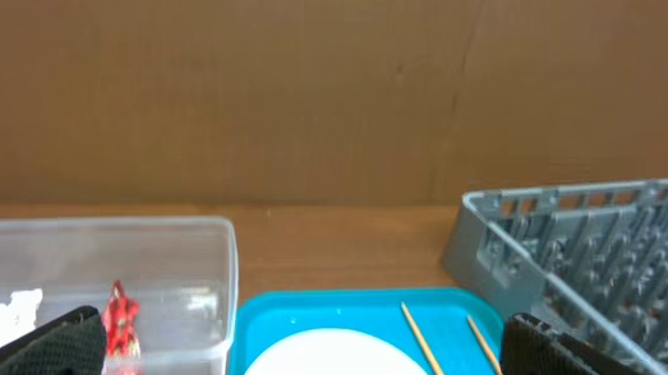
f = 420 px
Relative to the end effector, the smooth round white plate at column 331, row 369 falls on the right.
The up/down offset of the smooth round white plate at column 331, row 369 from the tool axis, in the gripper's frame, is 11 inches down.
Depth-wise, along the approach, the smooth round white plate at column 331, row 369 lies in front of the fingers by 8 inches.
